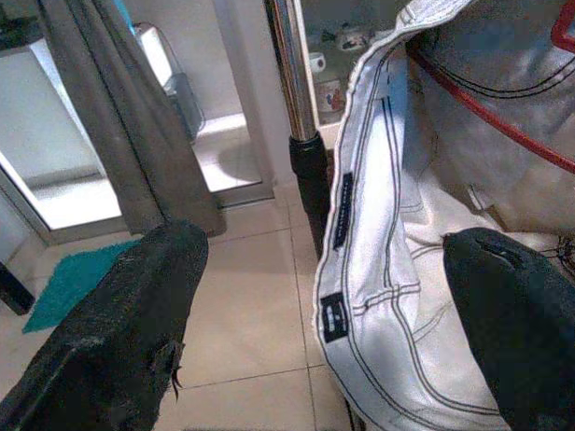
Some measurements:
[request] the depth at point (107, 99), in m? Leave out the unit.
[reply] 0.950
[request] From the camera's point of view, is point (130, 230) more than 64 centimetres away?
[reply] Yes.
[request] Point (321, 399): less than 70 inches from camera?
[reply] Yes.
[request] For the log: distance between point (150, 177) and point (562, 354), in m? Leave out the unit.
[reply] 1.143
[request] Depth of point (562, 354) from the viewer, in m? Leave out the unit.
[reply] 0.060
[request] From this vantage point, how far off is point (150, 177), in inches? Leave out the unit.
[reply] 43.6
